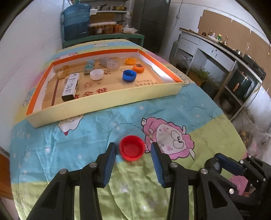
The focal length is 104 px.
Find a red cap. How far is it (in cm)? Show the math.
Position in the image: (132, 149)
Opposite edges: (119, 148), (145, 148)
Size in the image = 145 - 119 = 26 px
True size ≈ 3.0 cm
Depth = focal length · true size / size in the image = 104 · 3.0 / 26 = 12.0 cm
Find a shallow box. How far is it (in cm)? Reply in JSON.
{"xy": [108, 100], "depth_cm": 14.8}
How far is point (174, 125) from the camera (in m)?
0.158
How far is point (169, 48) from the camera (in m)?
1.778
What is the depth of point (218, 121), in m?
0.183
